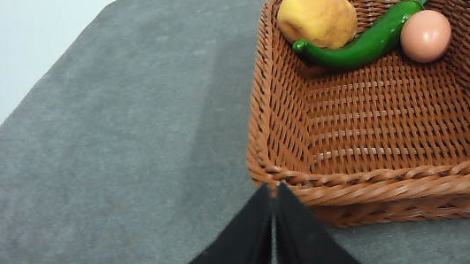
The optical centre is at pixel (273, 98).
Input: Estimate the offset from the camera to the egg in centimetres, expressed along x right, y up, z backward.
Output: 13.3, 5.7, -35.4
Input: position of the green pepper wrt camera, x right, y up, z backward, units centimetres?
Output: 10.1, 5.7, -38.2
